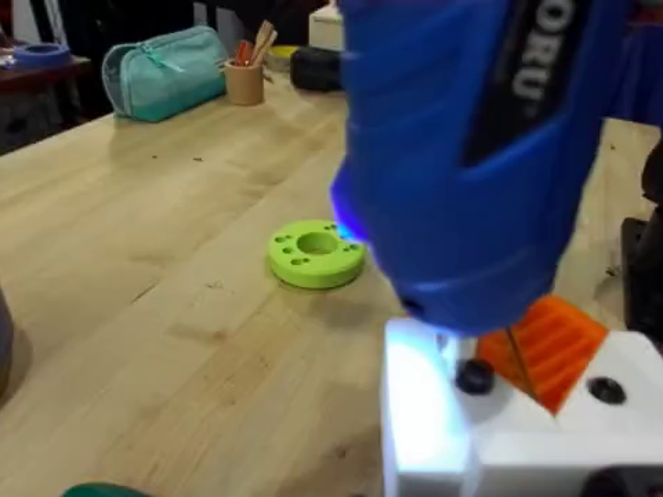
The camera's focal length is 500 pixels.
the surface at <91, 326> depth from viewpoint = 394 mm
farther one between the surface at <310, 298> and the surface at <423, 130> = the surface at <310, 298>
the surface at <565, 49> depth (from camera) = 66 mm
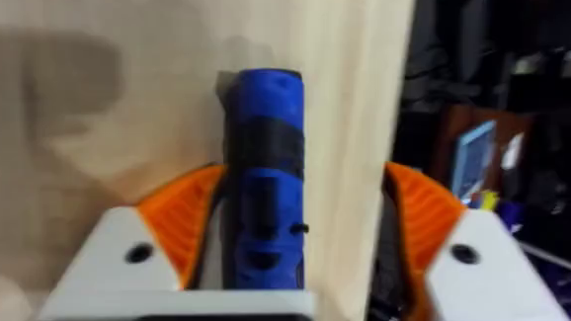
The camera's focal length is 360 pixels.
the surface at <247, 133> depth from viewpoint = 187 mm
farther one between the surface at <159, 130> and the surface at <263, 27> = the surface at <263, 27>
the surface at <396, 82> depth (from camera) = 343 mm
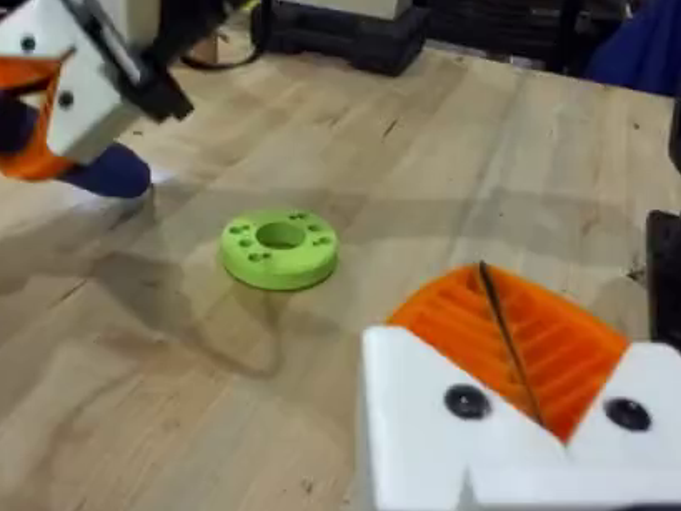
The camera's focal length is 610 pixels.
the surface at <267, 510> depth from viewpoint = 300 mm
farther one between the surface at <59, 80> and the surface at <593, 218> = the surface at <593, 218>
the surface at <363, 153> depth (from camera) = 629 mm
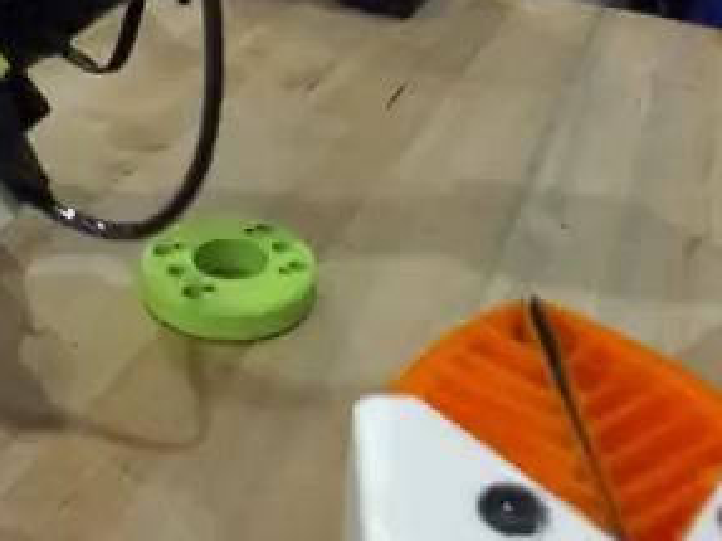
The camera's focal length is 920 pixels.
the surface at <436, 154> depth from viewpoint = 622 mm
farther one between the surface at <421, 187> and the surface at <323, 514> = the surface at <421, 187>
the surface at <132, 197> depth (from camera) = 534 mm
